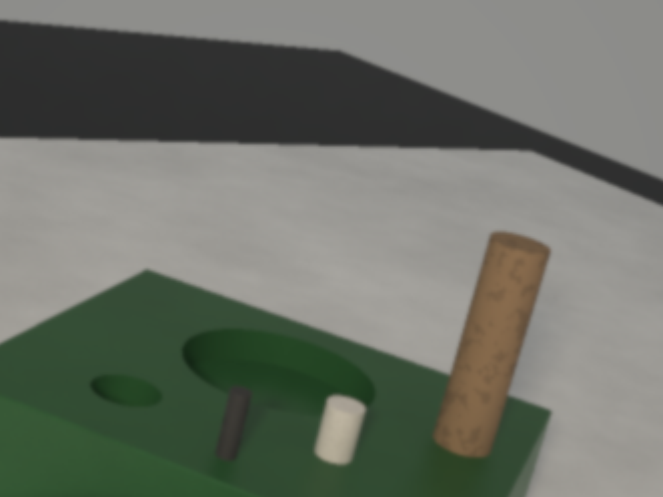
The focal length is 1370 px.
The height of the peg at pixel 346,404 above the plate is 0.012 meters.
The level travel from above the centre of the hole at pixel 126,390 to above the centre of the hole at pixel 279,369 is 0.046 meters.
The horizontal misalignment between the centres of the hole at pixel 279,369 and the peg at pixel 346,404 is 0.042 meters.
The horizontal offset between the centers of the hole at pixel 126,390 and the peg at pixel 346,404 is 0.047 meters.
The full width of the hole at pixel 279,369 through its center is 0.048 meters.
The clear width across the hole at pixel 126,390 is 0.016 meters.
